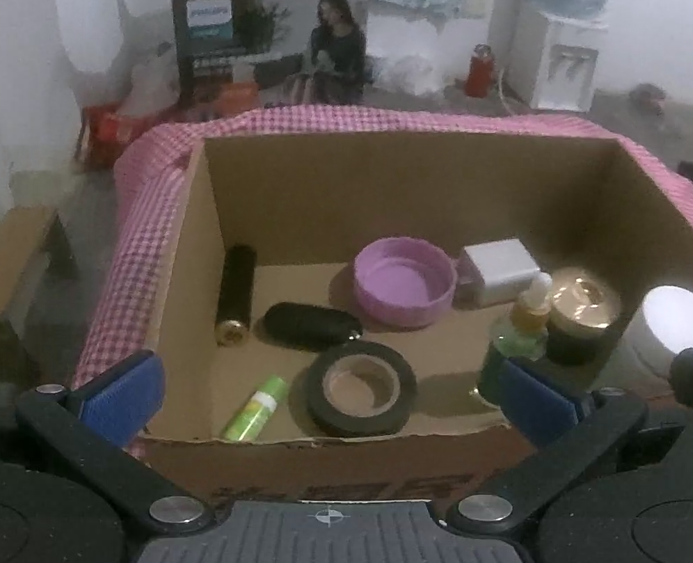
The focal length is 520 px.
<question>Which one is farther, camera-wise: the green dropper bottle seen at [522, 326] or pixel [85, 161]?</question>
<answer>Pixel [85, 161]</answer>
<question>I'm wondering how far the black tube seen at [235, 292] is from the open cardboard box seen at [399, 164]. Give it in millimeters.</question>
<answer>138 mm</answer>
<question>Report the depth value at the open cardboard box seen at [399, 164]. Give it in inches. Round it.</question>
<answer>13 in</answer>
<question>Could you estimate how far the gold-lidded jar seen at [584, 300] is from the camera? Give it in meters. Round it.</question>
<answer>0.31 m</answer>
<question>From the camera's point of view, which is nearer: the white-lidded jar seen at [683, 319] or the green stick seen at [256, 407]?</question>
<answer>The white-lidded jar</answer>
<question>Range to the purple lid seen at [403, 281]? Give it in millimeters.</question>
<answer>366 mm</answer>
